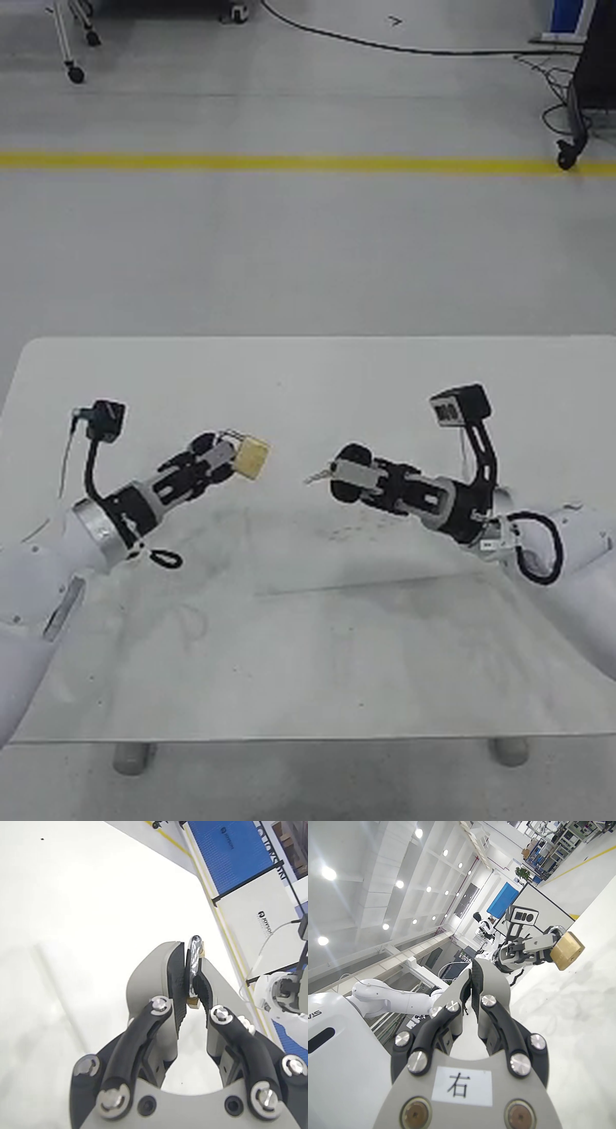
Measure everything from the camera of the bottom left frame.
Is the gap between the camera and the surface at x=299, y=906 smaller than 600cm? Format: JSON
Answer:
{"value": true}
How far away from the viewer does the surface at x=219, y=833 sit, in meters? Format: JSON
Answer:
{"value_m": 2.992}
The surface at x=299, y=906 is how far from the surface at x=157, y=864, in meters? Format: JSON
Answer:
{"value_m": 2.927}
